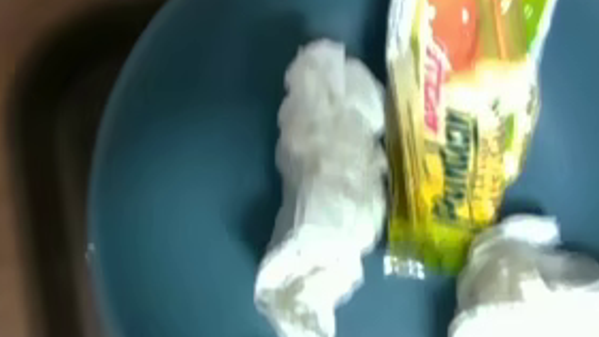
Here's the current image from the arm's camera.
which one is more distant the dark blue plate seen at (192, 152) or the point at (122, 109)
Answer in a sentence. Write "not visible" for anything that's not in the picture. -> Between the dark blue plate seen at (192, 152) and the point at (122, 109), the object deeper in the scene is the dark blue plate seen at (192, 152).
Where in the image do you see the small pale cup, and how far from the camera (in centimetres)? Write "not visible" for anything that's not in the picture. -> not visible
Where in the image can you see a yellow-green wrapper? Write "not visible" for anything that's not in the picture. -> (472, 75)
